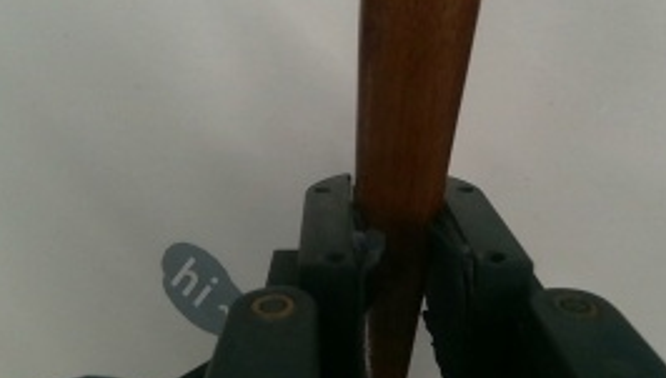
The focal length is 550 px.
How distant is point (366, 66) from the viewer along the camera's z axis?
0.077 metres

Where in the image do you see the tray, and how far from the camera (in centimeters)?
[63,78], 16.5 centimeters

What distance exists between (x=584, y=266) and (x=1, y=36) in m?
0.183

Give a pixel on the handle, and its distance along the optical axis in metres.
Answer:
[419,51], 0.073 metres

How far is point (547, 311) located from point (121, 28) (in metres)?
0.143

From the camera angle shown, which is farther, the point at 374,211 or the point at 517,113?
the point at 517,113

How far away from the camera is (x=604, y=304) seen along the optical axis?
7.2cm

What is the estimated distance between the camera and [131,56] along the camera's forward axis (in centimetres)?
16.1

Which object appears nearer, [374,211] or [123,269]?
[374,211]

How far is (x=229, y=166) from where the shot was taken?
15.6 cm

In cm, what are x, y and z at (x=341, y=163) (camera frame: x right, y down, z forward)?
(0.2, -0.7, 15.1)

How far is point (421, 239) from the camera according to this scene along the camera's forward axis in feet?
0.296

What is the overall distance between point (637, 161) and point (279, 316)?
0.111m

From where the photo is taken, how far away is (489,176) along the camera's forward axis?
0.144 m

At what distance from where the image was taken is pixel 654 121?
0.448 feet

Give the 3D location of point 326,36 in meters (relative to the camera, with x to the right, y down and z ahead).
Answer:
(-0.002, -0.042, 0.151)

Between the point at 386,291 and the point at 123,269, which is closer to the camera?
the point at 386,291

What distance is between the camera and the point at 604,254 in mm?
139

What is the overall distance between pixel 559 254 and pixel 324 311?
8.9cm
